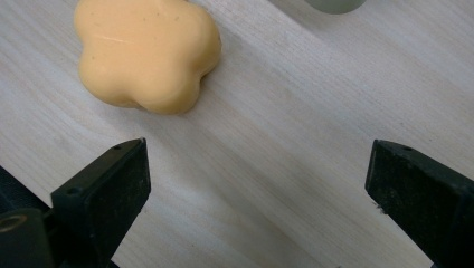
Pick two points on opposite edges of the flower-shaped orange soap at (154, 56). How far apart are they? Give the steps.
Physical size ~ 6.0 cm
Edges: (81, 56), (220, 56)
Apparent size = 220 - 81 = 139 px
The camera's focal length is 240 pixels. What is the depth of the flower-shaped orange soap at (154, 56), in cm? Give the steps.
Distance = focal length * physical size / apparent size = 240 * 6.0 / 139 = 10.4 cm
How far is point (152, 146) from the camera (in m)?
0.14
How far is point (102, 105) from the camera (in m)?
0.14
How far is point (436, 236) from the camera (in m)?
0.06
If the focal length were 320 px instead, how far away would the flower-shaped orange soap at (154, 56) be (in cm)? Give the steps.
Distance = focal length * physical size / apparent size = 320 * 6.0 / 139 = 13.8 cm
